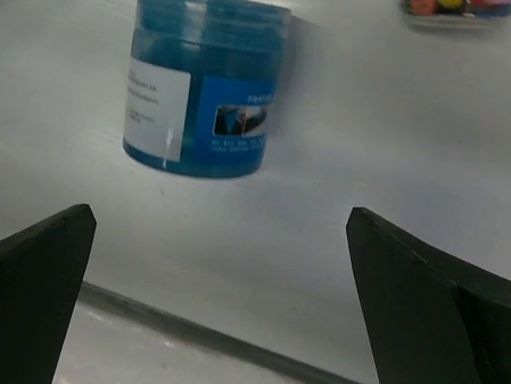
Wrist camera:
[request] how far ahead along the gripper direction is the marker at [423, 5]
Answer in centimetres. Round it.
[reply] 8 centimetres
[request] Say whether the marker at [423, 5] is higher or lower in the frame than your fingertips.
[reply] higher
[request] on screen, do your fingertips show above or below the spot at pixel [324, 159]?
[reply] below
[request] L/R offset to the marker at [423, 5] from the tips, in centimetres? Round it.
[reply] 8 centimetres to the right
